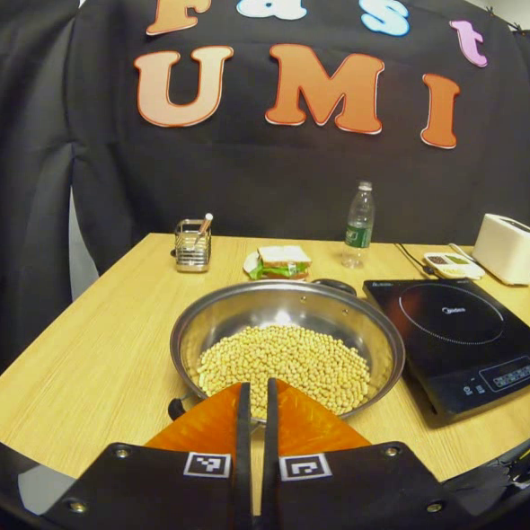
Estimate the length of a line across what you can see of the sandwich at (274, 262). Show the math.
Actual size ≈ 11.4 cm
Opposite edges: (255, 262), (310, 262)
Size in pixels = 310 - 255 = 55 px
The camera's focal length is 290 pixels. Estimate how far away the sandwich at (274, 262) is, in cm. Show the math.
Depth = focal length × actual size / size in pixels = 290 × 11.4 / 55 = 60.1 cm
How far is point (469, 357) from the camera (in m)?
0.267
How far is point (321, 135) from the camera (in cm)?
76.6
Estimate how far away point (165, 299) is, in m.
0.484
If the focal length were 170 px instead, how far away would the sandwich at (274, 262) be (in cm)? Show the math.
Depth = focal length × actual size / size in pixels = 170 × 11.4 / 55 = 35.2 cm
